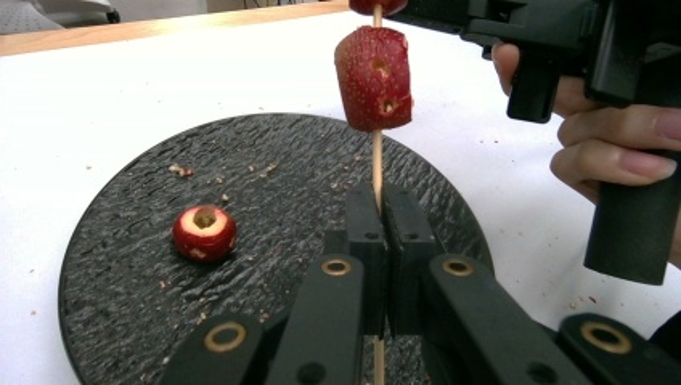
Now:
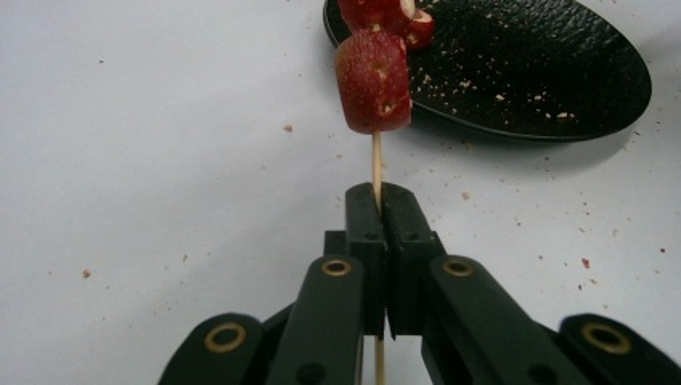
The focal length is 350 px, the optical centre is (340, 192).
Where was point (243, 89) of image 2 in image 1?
out of view
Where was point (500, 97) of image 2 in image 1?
hidden
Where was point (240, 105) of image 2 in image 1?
out of view
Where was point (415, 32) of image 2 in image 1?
[199, 247]
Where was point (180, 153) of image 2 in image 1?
out of view
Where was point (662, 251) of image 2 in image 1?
out of view
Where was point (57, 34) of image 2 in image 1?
out of view
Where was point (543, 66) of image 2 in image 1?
hidden
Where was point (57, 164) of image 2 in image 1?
out of view
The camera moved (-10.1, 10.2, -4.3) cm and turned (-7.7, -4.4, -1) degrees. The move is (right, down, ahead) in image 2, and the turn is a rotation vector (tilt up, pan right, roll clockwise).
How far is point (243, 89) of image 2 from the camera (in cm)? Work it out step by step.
Match in image 1: out of view, so can't triangulate
Depth by eye ≈ 20.1 cm
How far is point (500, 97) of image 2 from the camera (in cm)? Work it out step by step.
Match in image 1: hidden, so can't triangulate
Depth by eye ≈ 20.3 cm
